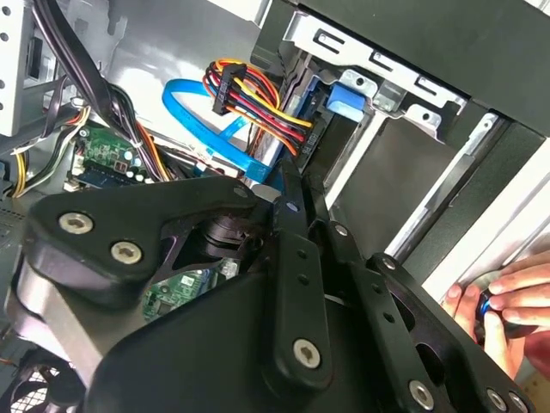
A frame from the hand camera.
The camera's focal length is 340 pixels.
Depth reading at the spot at (x=60, y=155) in inches? Leave out the unit.
12.2
i need the depth for the spot at (x=308, y=397)
In inches, please. Leave out the unit.
2.3
Length of the straight line joining the spot at (x=159, y=13) and the spot at (x=308, y=397) in inches? Leave out the unit.
12.0
how far is the spot at (x=382, y=379) from the spot at (x=122, y=83) in real life
In inches, please. Leave out the unit.
12.4
is the camera less than 30 inches away from the spot at (x=94, y=142)
yep
Quick sanity check: the spot at (x=122, y=83) more than 30 inches out from the camera?
nope
Roughly how far is the spot at (x=94, y=142) from the spot at (x=36, y=253) in the actual scene in inches? Leave out the unit.
11.1
